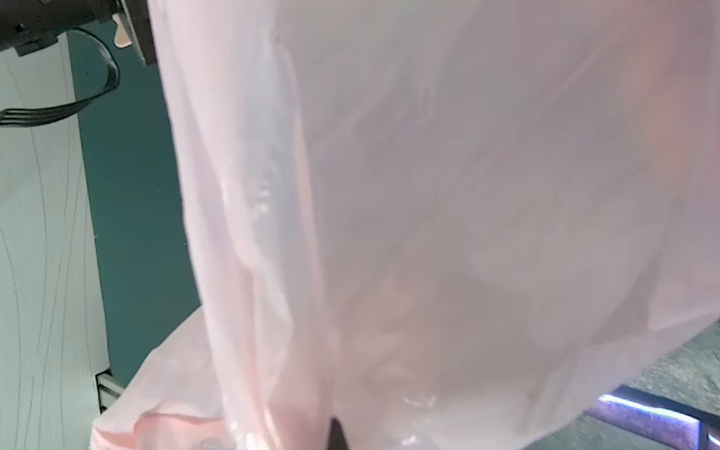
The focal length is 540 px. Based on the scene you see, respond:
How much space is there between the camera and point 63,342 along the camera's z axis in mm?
689

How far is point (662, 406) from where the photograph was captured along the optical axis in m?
0.306

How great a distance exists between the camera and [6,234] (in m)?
0.629

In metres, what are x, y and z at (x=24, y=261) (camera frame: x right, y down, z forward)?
(-0.423, 0.042, 0.646)

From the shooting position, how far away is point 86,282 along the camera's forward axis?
0.706m

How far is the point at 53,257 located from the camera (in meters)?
0.673

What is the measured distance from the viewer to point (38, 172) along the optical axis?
25.64 inches

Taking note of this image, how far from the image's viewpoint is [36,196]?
65.1cm

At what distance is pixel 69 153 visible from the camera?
679 mm

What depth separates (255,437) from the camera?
86mm
